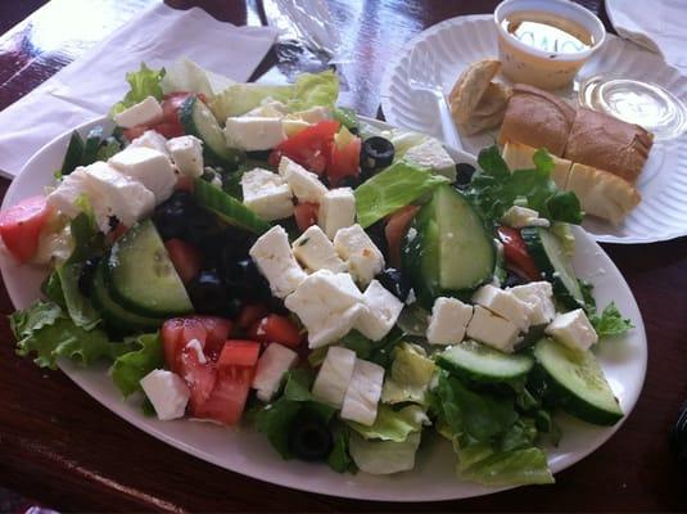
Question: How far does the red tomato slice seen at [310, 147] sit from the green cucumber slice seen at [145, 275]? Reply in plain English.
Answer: Close to 0.108 meters.

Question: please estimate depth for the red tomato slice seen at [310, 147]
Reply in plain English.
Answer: It's about 0.508 meters away.

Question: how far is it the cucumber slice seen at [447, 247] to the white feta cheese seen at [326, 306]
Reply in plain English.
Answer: Around 0.063 meters.

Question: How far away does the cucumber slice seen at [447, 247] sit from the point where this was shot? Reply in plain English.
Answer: Estimated at 0.461 meters.

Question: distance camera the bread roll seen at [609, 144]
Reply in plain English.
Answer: The depth is 0.590 meters.

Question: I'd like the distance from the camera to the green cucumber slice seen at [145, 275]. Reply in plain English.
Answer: The depth is 0.444 meters.

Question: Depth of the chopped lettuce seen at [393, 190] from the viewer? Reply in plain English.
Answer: 0.491 meters from the camera.

